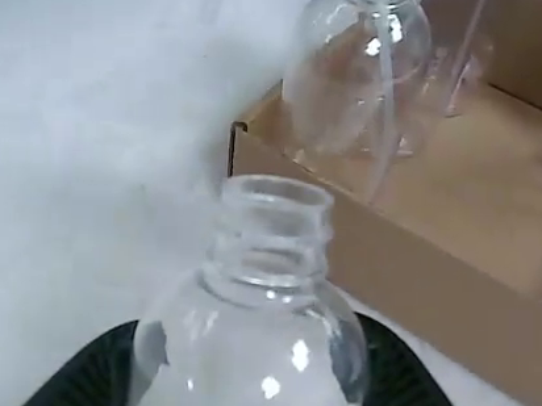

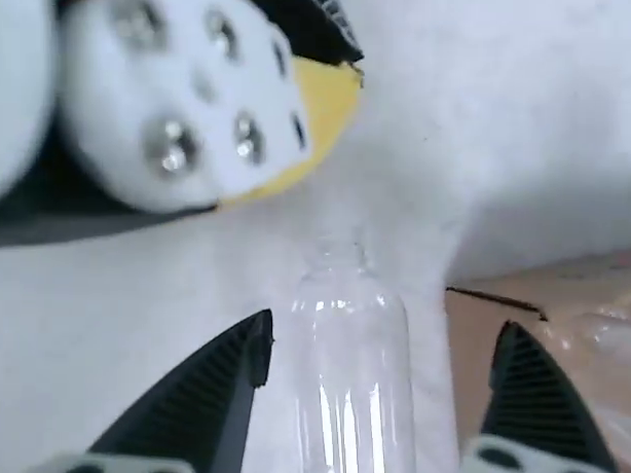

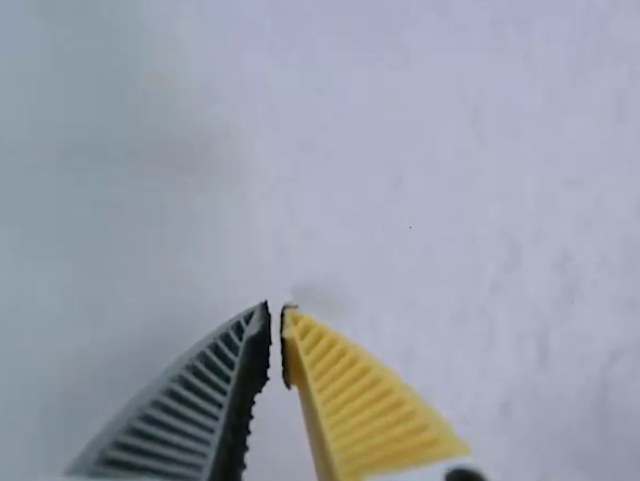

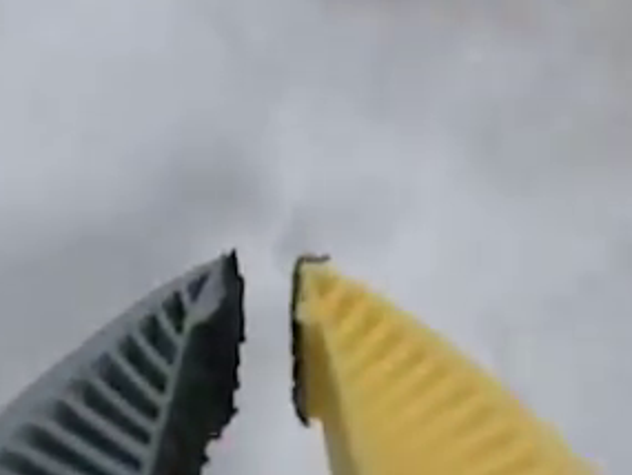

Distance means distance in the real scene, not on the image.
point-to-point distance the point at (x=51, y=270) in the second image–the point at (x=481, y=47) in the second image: 6.8 in
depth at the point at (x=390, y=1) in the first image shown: 6.2 in
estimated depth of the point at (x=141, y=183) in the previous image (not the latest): 9.0 in
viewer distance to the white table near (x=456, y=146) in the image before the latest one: 8.1 in
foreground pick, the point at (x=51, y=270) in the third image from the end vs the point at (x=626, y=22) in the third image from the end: the point at (x=51, y=270) in the third image from the end
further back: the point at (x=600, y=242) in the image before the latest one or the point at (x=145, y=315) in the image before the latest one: the point at (x=145, y=315) in the image before the latest one
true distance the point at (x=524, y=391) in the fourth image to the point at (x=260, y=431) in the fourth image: 1.5 in
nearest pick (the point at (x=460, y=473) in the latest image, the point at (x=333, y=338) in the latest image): the point at (x=460, y=473) in the latest image
